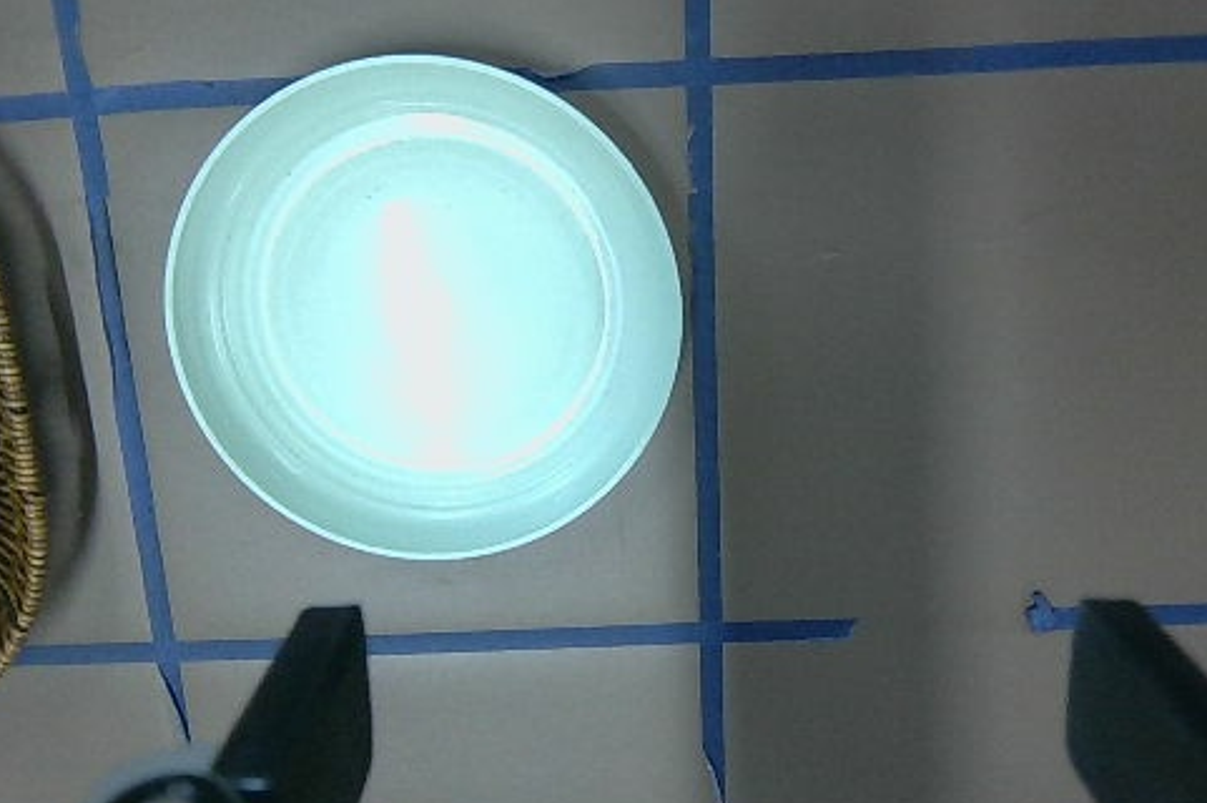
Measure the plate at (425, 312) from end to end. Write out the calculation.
Real size ≈ 19.7 cm
Edge pixels: (166, 307), (681, 307)
Size in pixels = 681 - 166 = 515 px
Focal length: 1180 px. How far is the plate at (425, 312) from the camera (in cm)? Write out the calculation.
Distance = focal length * real size / size in pixels = 1180 * 19.7 / 515 = 45.1 cm
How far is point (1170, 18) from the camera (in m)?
0.441
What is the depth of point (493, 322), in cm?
46.7
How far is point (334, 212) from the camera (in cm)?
45.5
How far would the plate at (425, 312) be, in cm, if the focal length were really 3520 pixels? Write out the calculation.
Distance = focal length * real size / size in pixels = 3520 * 19.7 / 515 = 134.6 cm
